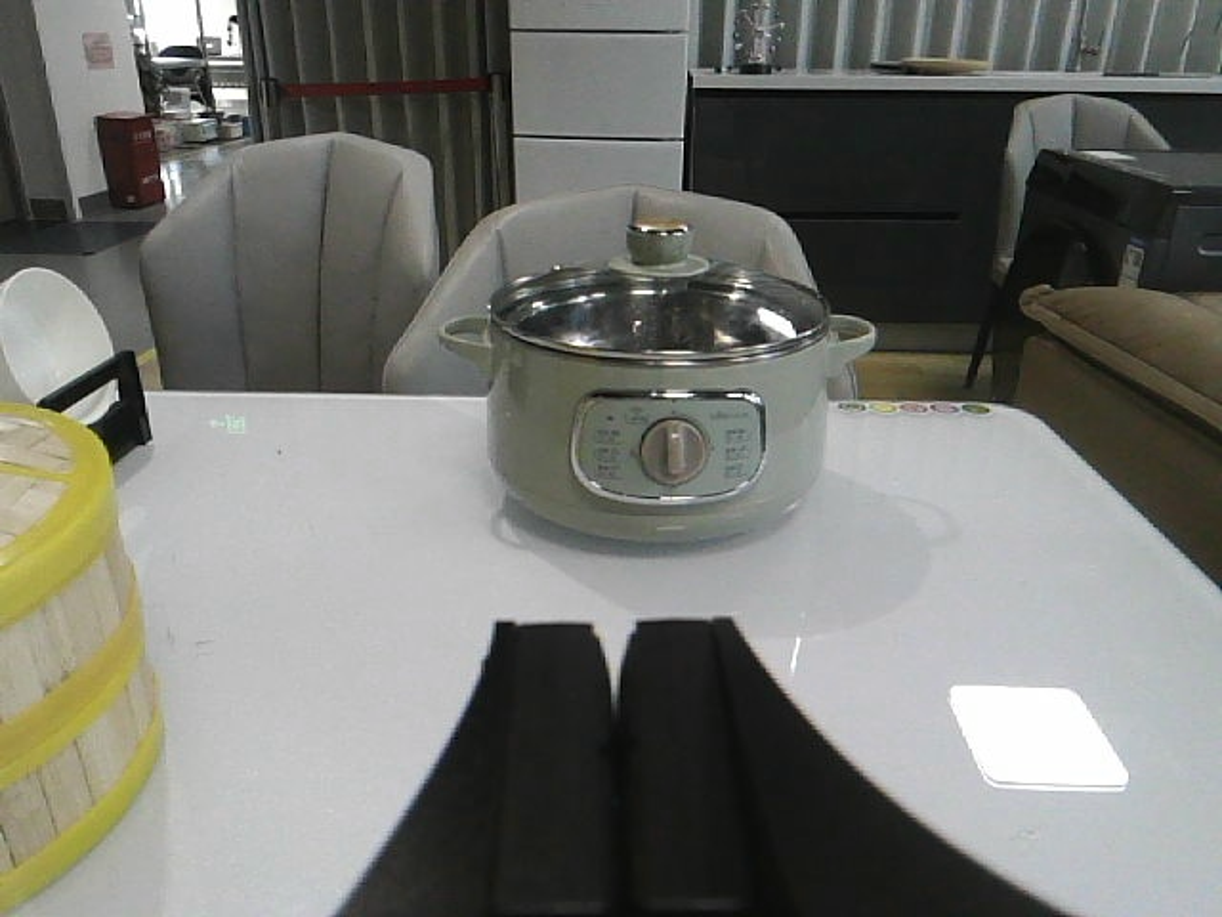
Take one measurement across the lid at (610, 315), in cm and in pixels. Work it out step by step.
Physical size ≈ 22.6 cm
Edges: (493, 320), (825, 308)
Size in the image = √((825 - 493)² + (320 - 308)²) = 332 px
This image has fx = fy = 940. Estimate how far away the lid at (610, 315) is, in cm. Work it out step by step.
Distance from the camera = focal length × physical size / size in the image = 940 × 22.6 / 332 = 64.0 cm
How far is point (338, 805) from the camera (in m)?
0.418
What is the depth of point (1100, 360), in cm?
144.1
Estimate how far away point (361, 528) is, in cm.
65.3
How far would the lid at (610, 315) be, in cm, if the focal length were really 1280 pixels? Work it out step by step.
Distance from the camera = focal length × physical size / size in the image = 1280 × 22.6 / 332 = 87.1 cm
